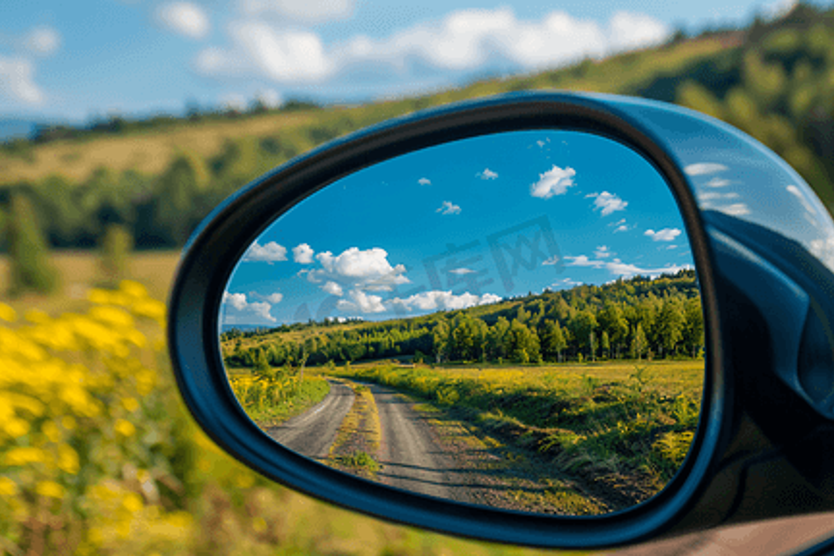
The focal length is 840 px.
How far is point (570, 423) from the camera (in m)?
0.274
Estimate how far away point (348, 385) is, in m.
0.307
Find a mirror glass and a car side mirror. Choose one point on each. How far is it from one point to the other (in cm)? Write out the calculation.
Mirror glass: pixel (479, 323), depth ~ 27.5 cm
Car side mirror: pixel (510, 319), depth ~ 26.9 cm
Difference across the image ~ 1.0 cm
Depth difference = 27.5 - 26.9 = 0.6 cm
Distance = sqrt(difference across the image**2 + depth difference**2) = sqrt(1.0**2 + 0.6**2) = 1.2 cm
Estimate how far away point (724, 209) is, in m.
0.260
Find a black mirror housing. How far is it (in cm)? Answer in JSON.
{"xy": [748, 296], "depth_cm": 25.1}
